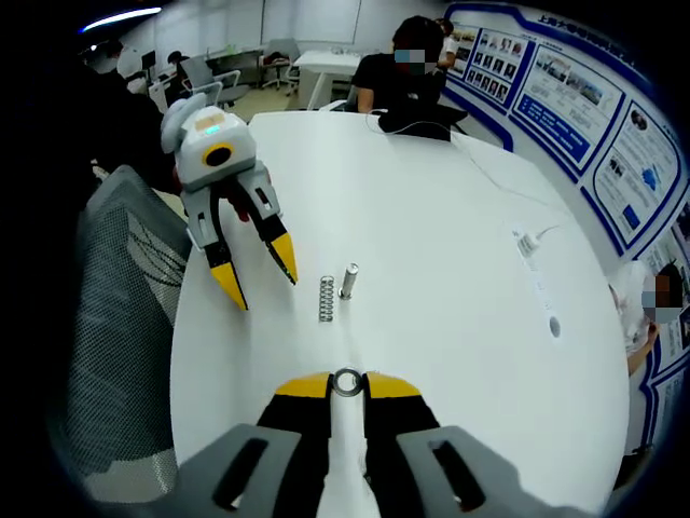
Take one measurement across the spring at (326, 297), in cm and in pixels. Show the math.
Real span ~ 5.4 cm
Edge pixels: (326, 276), (326, 321)
Span in pixels = 321 - 276 = 45 px
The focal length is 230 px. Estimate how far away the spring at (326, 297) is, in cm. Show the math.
Depth = focal length * real span / span in pixels = 230 * 5.4 / 45 = 27.6 cm
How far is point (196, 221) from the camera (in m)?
0.176
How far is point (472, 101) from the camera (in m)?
2.152
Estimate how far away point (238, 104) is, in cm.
238.6
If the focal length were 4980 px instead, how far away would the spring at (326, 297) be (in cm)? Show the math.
Depth = focal length * real span / span in pixels = 4980 * 5.4 / 45 = 597.6 cm
